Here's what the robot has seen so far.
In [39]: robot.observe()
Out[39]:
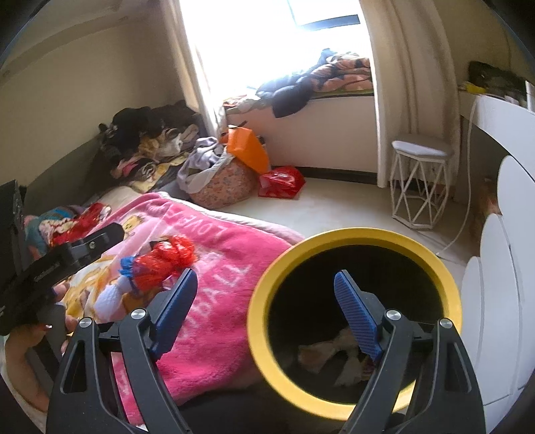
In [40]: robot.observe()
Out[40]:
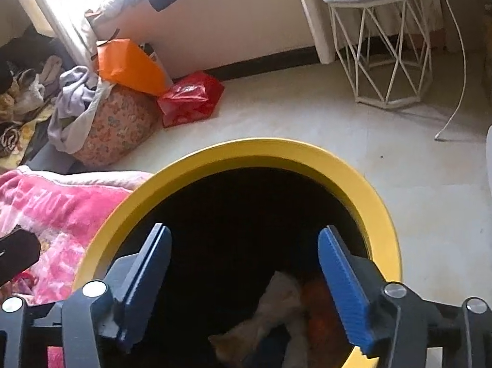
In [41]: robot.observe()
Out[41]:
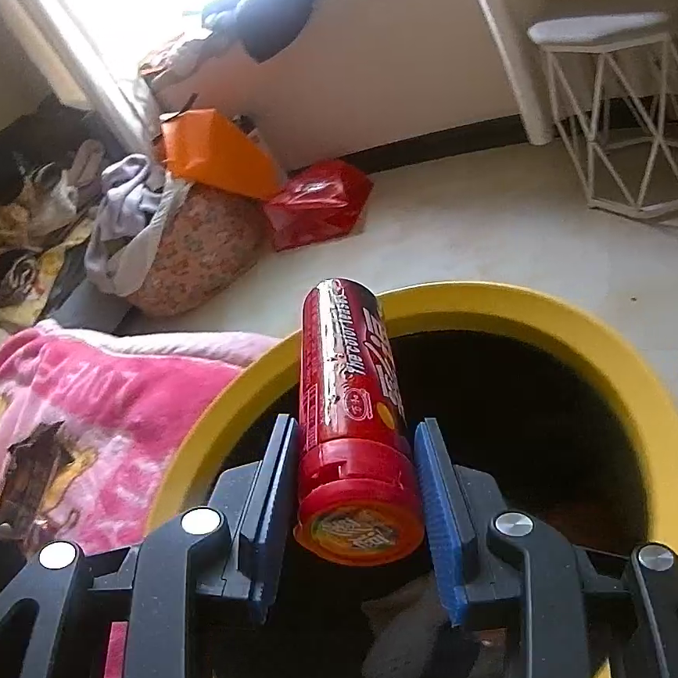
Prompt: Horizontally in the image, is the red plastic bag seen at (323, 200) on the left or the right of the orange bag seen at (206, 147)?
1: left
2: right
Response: 2

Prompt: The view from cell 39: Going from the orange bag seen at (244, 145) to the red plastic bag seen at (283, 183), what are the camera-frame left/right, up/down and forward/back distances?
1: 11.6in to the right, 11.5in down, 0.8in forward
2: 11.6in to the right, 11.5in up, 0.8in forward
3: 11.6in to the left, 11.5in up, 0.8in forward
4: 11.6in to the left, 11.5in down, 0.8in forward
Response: 1

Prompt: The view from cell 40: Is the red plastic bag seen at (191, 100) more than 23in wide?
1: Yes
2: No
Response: 2

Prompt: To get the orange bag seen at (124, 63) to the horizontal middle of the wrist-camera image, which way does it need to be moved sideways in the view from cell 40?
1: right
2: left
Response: 1

